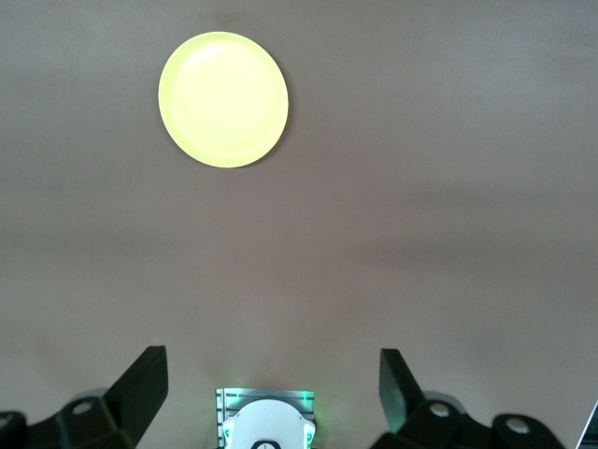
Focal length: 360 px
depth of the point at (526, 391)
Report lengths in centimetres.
Maybe 71.9 centimetres.
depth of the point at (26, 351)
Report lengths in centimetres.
Maybe 68.0 centimetres.
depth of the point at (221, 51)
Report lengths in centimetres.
Maybe 50.4 centimetres.
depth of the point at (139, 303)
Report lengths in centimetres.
Maybe 64.7 centimetres.
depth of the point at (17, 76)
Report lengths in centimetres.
Maybe 51.8 centimetres.
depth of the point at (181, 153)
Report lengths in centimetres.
Maybe 55.8 centimetres.
